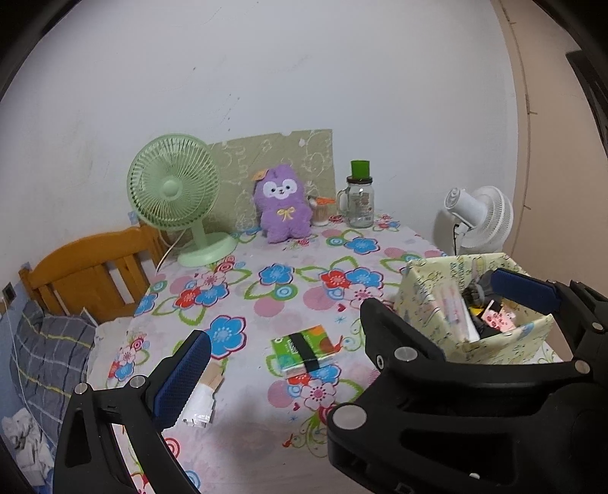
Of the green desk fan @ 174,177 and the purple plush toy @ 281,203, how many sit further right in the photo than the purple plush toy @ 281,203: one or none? none
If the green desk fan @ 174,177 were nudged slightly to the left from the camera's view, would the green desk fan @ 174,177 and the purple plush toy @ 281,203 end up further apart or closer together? further apart
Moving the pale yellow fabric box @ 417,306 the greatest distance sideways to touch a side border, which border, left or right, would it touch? left
